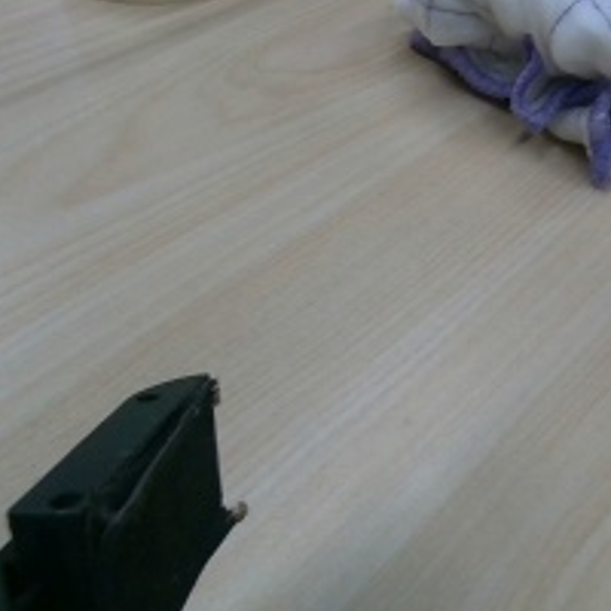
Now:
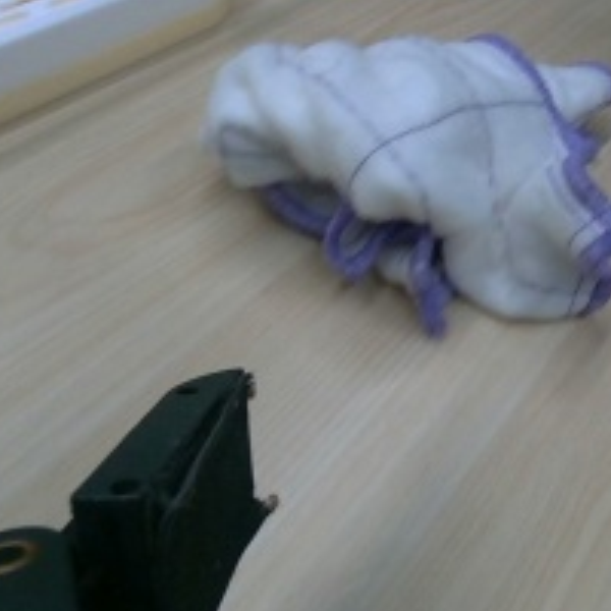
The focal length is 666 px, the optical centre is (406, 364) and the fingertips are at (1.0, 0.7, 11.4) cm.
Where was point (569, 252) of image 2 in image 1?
out of view
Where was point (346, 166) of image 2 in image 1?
[549, 14]
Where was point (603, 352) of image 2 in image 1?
out of view
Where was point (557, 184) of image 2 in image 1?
out of view
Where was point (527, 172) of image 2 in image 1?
out of view
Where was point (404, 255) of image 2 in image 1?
[581, 111]
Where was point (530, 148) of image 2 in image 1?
out of view
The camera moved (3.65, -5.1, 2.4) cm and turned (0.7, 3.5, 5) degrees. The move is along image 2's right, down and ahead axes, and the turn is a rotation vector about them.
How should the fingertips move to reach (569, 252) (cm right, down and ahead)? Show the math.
Match in image 1: out of view, so can't triangulate
Depth by eye ≈ 18.3 cm
Right of the camera = (x − centre x) × depth / focal length = (569 − 406) × 18.3 / 666 = 4.5 cm
Down from the camera = (y − centre y) × depth / focal length = (252 − 364) × 18.3 / 666 = -3.1 cm
From the fingertips = (right, down, depth) − fingertips = (4.5, -3.1, 18.3) − (1.0, 0.7, 11.4) = (3.5, -3.8, 6.9) cm
Between the fingers? no
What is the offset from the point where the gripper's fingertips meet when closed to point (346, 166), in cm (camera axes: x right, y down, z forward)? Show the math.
Match in image 1: (549, 14)
Lens distortion: small
Without the rotation = (549, 14) rotated by (-0.7, -3.5, -5) degrees = (476, 18)
Shift in y = 18 − 166 = -148 px
Pixels from centre = 18 − 364 = -346 px
Depth = (focal length × move down − pixels from centre × move ahead) / shift = (666 × (-5.1) − (-346) × 2.4) / (-148) = (-3396.6 − (-830.4)) / (-148) = -2566.2 / (-148) = 17.3 cm
Right of the camera = (x − centre x) × depth / focal length = (346 − 406) × 17.3 / 666 = -1.6 cm
Down from the camera = (y − centre y) × depth / focal length = (166 − 364) × 17.3 / 666 = -5.1 cm
From the fingertips = (right, down, depth) − fingertips = (-1.6, -5.1, 17.3) − (1.0, 0.7, 11.4) = (-2.6, -5.8, 5.9) cm
Between the fingers? no
